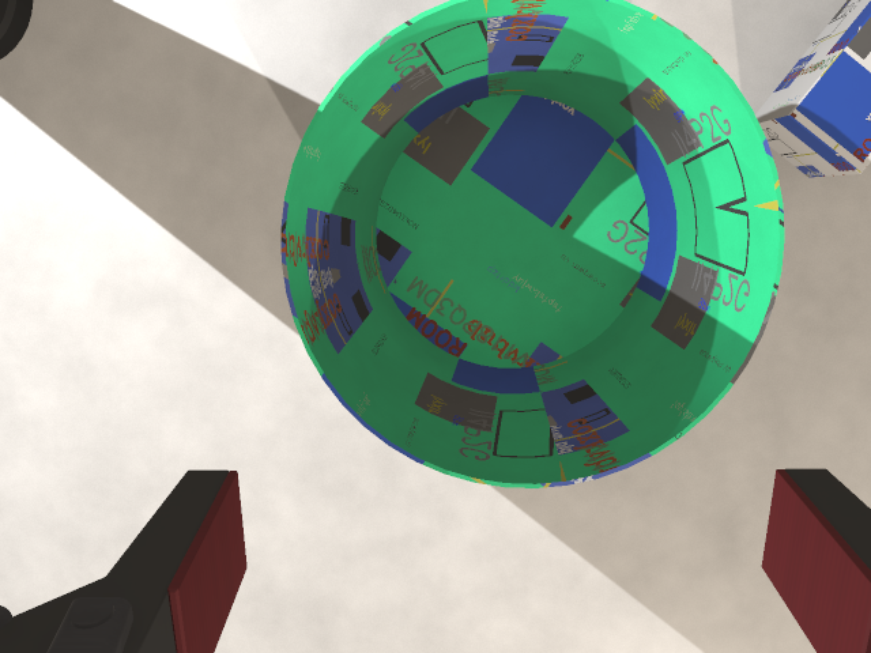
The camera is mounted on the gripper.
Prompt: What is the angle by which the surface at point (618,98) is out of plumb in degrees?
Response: 11

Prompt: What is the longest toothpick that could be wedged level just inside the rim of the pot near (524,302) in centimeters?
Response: 21.4

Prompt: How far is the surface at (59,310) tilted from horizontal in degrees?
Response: 0

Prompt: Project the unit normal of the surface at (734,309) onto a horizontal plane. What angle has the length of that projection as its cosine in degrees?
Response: 8

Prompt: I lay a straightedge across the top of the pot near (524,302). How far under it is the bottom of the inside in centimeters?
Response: 14.0

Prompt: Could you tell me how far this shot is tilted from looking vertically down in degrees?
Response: 10

